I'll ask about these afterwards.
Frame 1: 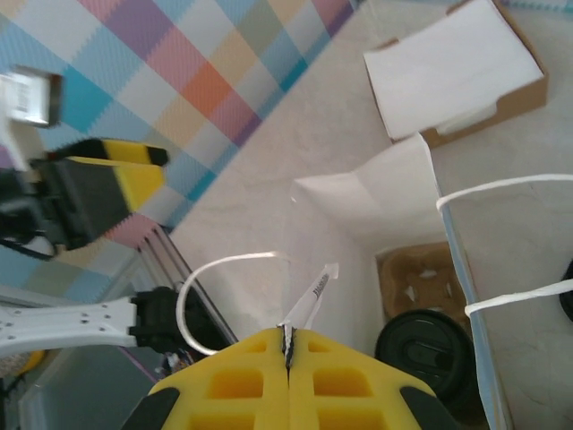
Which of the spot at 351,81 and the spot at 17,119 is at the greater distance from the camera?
spot at 351,81

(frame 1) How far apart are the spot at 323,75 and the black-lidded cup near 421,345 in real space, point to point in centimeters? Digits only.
60

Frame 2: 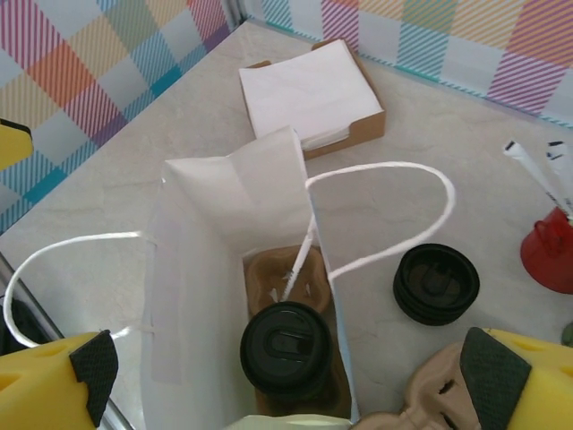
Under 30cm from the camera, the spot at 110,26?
no

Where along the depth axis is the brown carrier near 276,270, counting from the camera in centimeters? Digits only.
49

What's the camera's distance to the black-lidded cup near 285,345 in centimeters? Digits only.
33

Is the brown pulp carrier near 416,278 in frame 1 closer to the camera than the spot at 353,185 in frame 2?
yes

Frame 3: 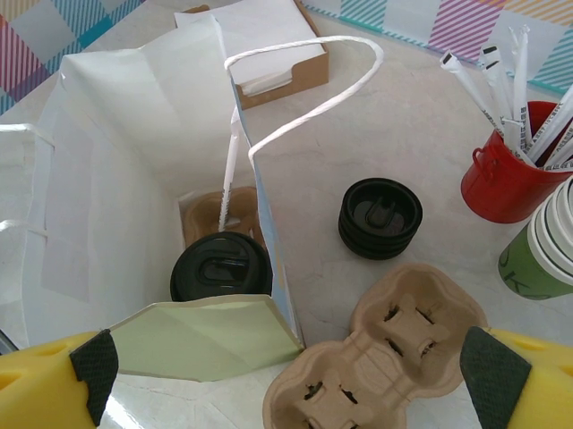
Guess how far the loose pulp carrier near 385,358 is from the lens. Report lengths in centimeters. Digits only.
30

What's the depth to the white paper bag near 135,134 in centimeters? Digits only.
32

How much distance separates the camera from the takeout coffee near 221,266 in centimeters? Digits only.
30

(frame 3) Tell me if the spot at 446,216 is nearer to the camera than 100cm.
yes

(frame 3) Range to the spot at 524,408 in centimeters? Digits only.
7

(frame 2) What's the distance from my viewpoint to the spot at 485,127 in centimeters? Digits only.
56

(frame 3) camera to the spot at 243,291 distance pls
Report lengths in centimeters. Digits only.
28

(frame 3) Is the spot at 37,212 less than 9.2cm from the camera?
no

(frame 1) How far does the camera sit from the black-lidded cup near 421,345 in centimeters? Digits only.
32

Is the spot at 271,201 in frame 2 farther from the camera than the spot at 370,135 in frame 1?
no

